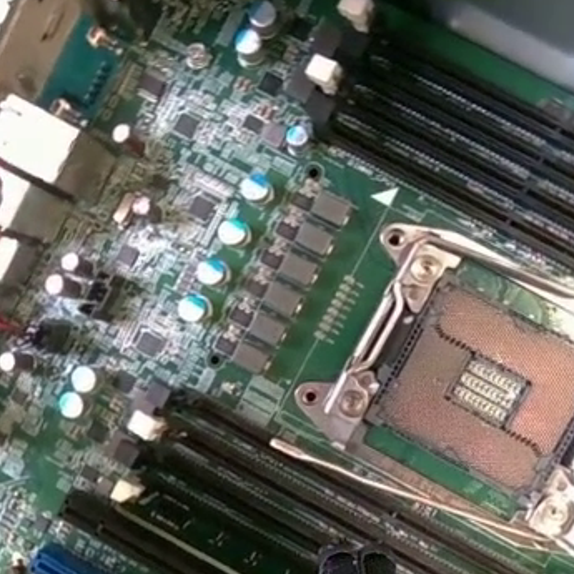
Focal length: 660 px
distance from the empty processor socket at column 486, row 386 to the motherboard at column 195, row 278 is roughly 0.097 meters
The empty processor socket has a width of 0.058 meters.
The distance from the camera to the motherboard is 0.208 meters.
